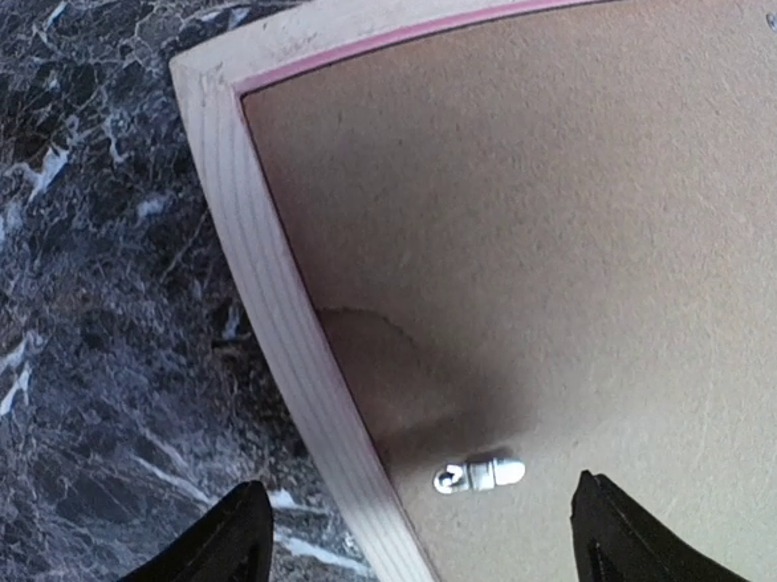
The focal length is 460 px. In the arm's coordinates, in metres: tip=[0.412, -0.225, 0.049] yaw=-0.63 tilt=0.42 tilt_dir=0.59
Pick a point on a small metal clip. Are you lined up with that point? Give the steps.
Small metal clip: pixel (487, 475)
Going straight down, the gripper lands at: (408, 457)
Offset right in the image ≈ 0.023 m
Offset up in the image ≈ -0.008 m
Image right, in the arm's axes = (cos(yaw), sin(yaw)) = (cos(-0.63), sin(-0.63)) = (0.808, -0.589)
Image up, in the arm's axes = (-sin(yaw), cos(yaw)) = (0.589, 0.808)
Move = offset right × image right + offset up × image up = 0.023 × (0.808, -0.589) + (-0.008) × (0.589, 0.808) = (0.014, -0.020) m
Goal = tip + move = (0.412, -0.225) + (0.014, -0.020) = (0.426, -0.245) m
Distance to move = √(0.014² + (-0.020)²) = 0.024 m
Lined up (within 0.02 m)? 0.024 ≥ 0.02, so no
